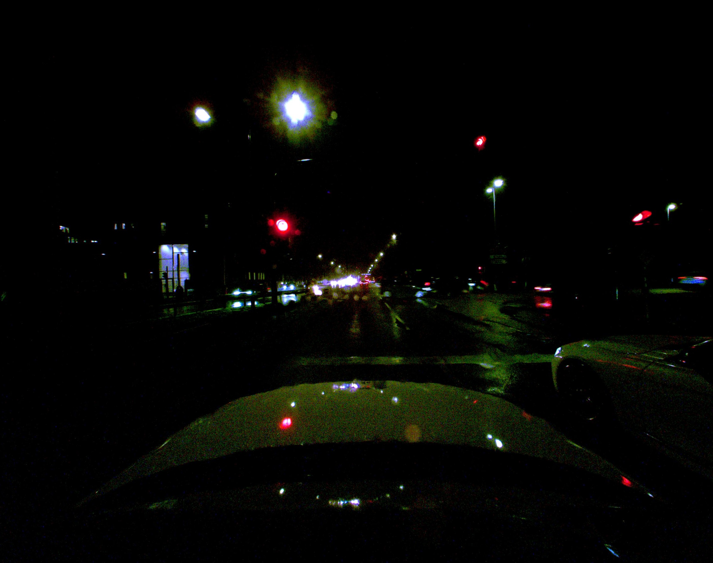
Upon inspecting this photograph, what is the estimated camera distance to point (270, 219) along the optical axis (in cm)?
881

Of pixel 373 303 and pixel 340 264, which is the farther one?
pixel 340 264

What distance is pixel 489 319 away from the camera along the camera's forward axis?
995 cm

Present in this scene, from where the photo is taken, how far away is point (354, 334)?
7.75 m

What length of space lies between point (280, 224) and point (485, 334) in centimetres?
704

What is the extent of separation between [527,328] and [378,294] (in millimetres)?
14968

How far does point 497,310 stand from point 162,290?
1432 inches

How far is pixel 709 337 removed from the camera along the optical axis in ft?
6.25

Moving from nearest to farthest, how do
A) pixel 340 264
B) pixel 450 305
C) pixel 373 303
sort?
pixel 450 305, pixel 373 303, pixel 340 264

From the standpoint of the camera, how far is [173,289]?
28.4m

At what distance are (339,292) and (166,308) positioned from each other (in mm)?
31527

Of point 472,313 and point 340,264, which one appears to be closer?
point 472,313

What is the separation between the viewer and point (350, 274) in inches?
1667

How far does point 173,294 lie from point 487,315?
30.5 m

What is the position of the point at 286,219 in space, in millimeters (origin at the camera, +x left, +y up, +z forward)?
(2519, 1999, 8922)

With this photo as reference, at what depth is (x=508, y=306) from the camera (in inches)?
551

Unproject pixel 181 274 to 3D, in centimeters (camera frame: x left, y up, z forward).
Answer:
(1936, 56, 2865)

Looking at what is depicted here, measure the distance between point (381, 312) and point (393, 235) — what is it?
42.3 meters

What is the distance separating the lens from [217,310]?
1259 cm

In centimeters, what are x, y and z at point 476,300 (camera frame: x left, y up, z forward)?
(-765, -134, 1781)

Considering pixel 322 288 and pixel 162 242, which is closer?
pixel 322 288

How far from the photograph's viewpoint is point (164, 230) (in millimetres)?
42931

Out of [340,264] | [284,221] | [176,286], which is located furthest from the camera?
[340,264]
